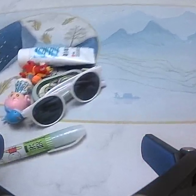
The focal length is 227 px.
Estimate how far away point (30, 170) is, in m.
0.26
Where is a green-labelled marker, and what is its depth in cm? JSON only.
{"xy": [45, 145], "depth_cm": 26.7}
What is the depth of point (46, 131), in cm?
29.9
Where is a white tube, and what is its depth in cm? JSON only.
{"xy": [56, 55], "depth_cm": 35.3}
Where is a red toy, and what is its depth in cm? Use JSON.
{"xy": [36, 70], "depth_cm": 34.8}
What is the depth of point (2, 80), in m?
0.38
